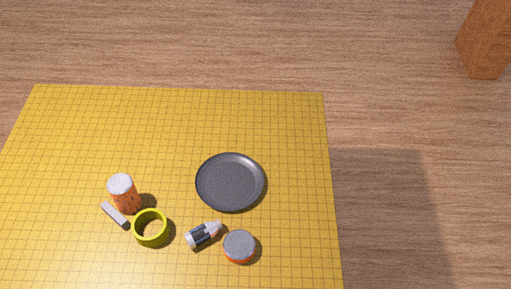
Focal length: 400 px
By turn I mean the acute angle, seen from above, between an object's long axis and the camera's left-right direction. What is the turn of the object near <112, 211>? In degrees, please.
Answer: 40
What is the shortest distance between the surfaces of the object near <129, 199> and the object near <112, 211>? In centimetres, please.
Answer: 0.7
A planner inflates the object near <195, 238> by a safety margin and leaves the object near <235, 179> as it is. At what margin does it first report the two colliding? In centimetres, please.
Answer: 3.0
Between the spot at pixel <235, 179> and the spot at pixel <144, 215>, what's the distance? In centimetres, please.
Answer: 27.9
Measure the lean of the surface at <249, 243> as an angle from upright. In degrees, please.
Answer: 90
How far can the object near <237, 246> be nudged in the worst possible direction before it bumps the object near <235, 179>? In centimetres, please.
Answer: 6.0
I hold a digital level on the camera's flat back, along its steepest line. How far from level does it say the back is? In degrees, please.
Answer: 37
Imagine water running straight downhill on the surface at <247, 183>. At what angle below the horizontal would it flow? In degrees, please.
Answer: 0
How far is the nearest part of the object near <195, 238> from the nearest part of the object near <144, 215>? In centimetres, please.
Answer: 4.5
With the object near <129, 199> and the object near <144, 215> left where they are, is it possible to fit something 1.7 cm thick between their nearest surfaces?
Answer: yes
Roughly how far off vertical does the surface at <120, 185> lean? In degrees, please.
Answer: 90
